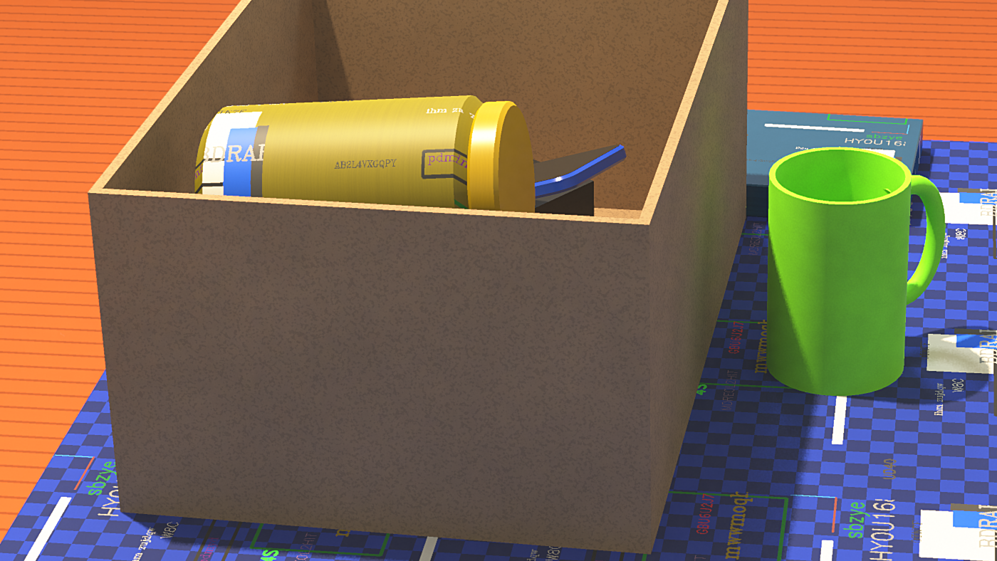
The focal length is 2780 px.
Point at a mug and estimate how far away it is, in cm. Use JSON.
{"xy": [844, 268], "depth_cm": 140.0}
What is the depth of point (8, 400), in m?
2.924
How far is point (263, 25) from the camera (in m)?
1.524
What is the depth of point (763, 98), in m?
3.612
